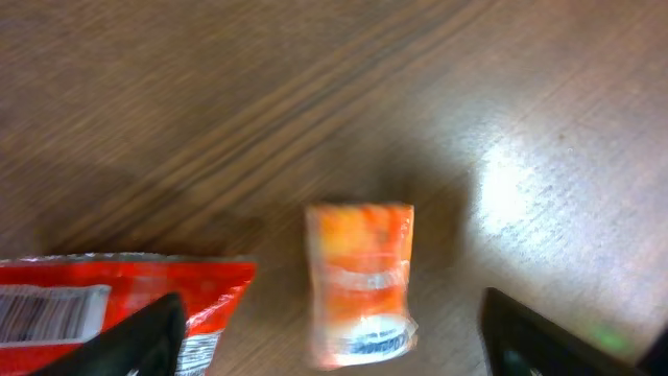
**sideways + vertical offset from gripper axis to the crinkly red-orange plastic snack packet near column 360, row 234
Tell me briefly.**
Move the gripper 13 mm right and 21 mm down.

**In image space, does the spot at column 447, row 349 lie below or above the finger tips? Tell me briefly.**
The spot at column 447, row 349 appears below the finger tips in the 2D image.

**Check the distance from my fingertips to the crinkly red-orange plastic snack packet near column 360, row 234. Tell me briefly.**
I'd put it at 73 mm.

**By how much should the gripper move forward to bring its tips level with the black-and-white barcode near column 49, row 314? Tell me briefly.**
About 13 mm.

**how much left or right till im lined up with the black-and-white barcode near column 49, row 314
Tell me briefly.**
Best guess: 97 mm left.

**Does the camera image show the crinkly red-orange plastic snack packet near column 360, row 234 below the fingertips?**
No.

